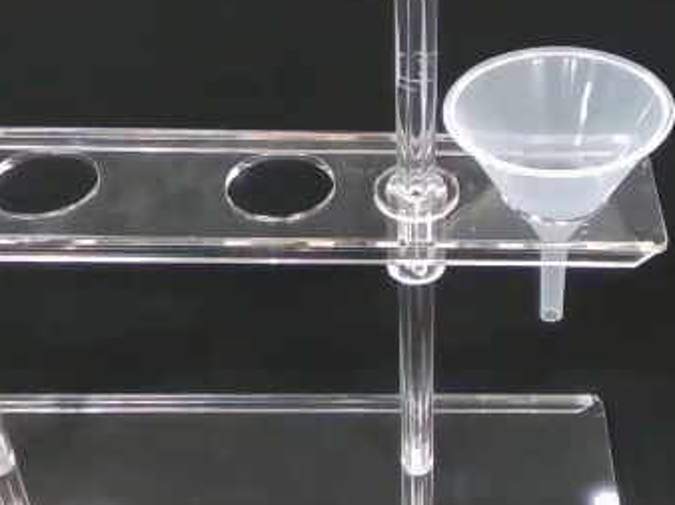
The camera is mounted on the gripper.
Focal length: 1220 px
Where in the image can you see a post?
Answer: (412, 84)
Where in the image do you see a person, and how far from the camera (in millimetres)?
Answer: There isn't a person in this view.
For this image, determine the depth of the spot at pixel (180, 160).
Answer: ~520 millimetres
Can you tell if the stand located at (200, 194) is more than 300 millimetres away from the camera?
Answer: Yes
